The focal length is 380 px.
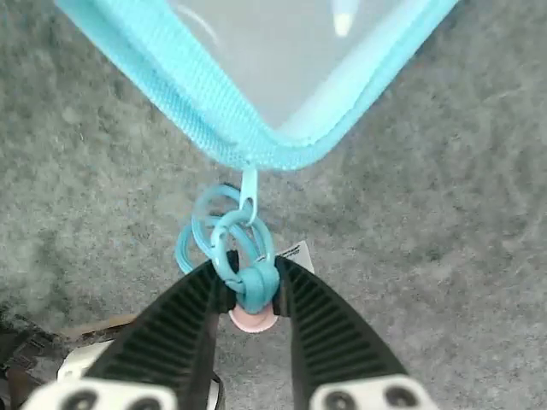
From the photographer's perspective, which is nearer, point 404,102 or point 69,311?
point 404,102

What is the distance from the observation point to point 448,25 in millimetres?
183

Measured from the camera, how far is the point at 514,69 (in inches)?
7.55

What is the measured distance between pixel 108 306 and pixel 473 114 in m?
0.233

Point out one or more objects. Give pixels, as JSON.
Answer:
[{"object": "teal pull ring", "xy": [244, 248]}]

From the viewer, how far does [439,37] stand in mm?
185

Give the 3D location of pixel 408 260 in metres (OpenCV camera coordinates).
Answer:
(0.074, 0.032, 0.227)

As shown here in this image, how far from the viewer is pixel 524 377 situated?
267mm

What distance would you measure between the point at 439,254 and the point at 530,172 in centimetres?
6.6

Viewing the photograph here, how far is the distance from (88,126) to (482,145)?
0.669ft

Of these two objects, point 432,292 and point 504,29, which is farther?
point 432,292

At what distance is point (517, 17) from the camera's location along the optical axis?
18.3 centimetres

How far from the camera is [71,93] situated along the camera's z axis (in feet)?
0.612

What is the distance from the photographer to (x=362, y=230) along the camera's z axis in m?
0.220

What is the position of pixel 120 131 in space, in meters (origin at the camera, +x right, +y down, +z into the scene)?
(-0.081, -0.037, 0.194)

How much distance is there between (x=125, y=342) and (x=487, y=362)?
256 mm

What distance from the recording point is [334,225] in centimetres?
21.9

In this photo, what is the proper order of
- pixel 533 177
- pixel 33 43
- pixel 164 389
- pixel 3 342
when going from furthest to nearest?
pixel 3 342
pixel 533 177
pixel 33 43
pixel 164 389
